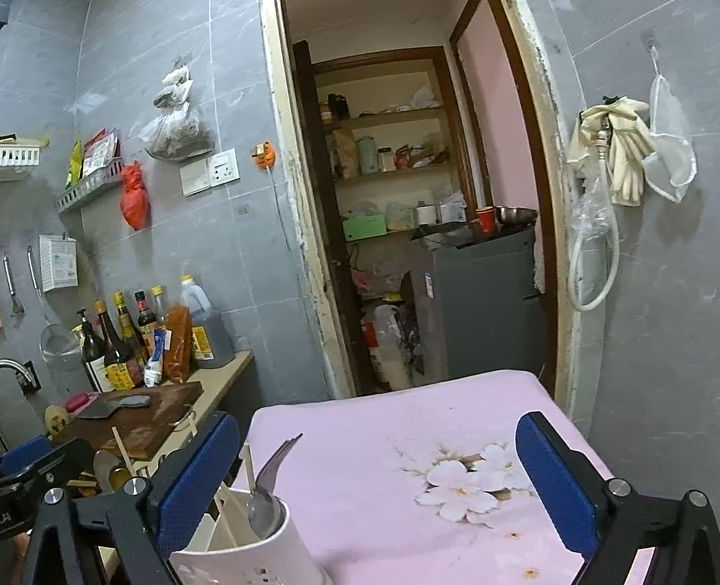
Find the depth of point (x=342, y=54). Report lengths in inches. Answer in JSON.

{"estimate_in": 69.4}

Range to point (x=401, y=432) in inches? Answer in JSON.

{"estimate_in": 18.0}

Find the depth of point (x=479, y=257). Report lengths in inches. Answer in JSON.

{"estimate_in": 46.9}

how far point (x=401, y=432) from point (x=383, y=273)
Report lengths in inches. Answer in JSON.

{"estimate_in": 66.4}

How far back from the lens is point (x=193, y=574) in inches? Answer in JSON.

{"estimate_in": 6.9}

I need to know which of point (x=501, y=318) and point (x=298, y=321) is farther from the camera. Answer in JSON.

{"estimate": "point (x=501, y=318)"}

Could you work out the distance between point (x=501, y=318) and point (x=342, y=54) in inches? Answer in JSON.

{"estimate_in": 72.6}

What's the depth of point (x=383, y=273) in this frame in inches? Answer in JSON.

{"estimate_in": 83.1}

